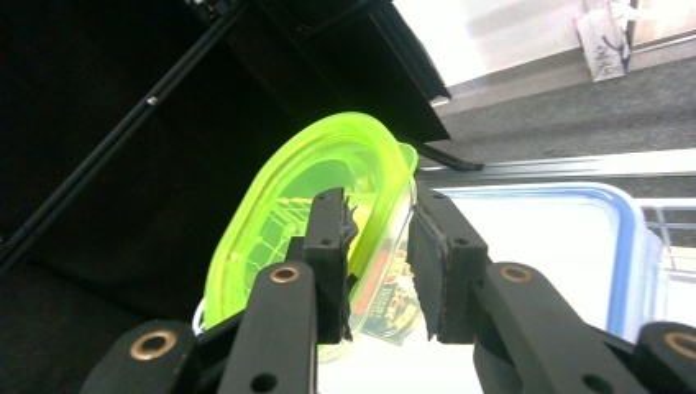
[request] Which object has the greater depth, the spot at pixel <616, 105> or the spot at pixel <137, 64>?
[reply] The spot at pixel <616, 105>
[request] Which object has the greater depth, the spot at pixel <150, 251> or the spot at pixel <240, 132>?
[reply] The spot at pixel <240, 132>
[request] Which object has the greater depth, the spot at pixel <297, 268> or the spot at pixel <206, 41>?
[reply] The spot at pixel <206, 41>
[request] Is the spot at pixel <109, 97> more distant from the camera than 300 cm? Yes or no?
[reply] No
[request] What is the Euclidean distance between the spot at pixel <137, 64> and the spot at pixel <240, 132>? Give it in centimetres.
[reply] 37.4 cm
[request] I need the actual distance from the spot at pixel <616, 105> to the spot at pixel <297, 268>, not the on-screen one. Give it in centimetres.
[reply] 152.9 cm
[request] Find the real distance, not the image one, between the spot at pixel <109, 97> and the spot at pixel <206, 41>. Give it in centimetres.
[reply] 33.6 cm
